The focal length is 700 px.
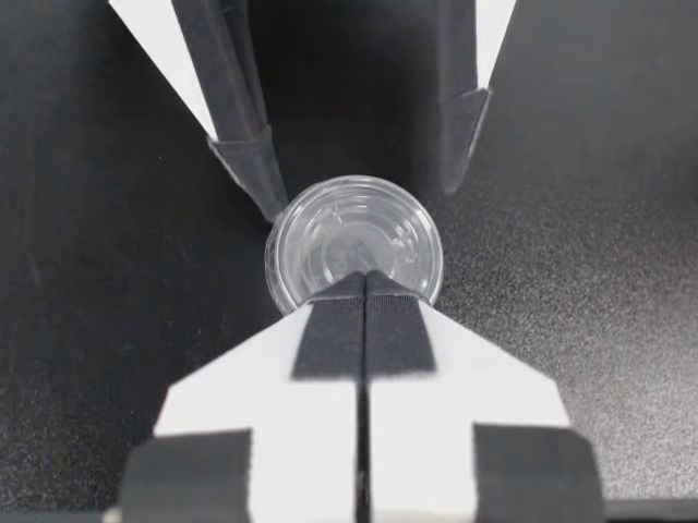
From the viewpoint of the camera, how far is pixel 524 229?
0.700ft

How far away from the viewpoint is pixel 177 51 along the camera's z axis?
13.9 cm

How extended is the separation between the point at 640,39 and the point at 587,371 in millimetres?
115

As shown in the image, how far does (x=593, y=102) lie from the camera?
8.94 inches

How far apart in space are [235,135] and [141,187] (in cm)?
5.2

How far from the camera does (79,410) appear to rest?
0.180 meters

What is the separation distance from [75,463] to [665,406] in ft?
0.548

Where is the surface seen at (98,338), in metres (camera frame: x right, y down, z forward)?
(-0.072, 0.021, 0.185)

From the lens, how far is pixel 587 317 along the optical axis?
21.1 cm

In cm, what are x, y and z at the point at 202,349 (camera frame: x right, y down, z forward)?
(-4.6, 2.5, 18.8)

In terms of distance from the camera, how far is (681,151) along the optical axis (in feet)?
0.749

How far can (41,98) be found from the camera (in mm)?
196

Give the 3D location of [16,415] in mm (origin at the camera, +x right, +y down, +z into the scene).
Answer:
(-91, 41, 178)

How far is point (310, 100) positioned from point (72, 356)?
0.099 m

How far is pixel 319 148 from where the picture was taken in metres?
0.207

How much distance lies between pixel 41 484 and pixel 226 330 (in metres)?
0.059

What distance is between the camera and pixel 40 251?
18.7 cm

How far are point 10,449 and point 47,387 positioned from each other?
0.017 m
